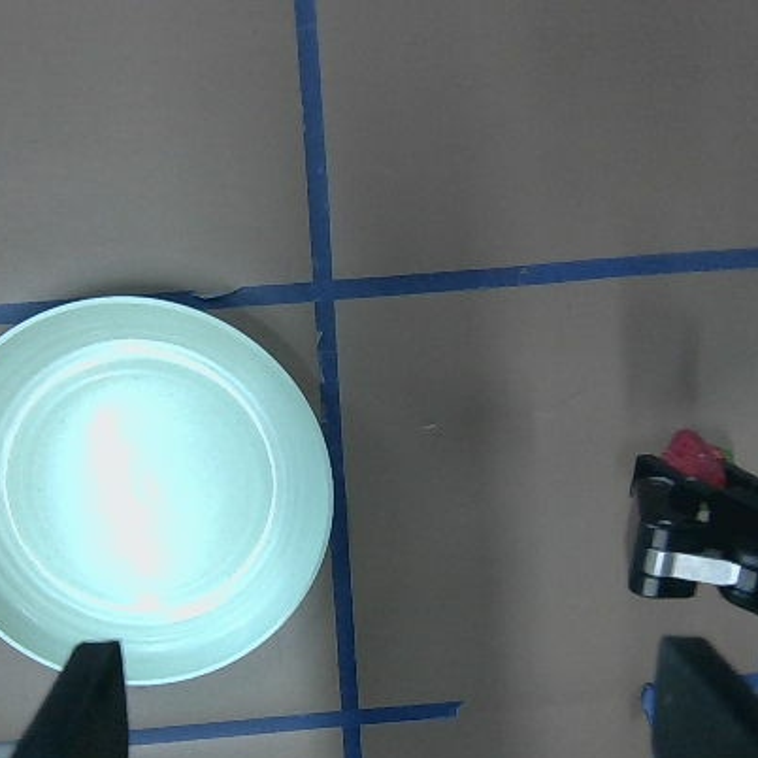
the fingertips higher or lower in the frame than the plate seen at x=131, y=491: lower
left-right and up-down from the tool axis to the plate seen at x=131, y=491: left by 11.7 centimeters and down by 4.2 centimeters
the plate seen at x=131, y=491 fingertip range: 31.2 centimeters
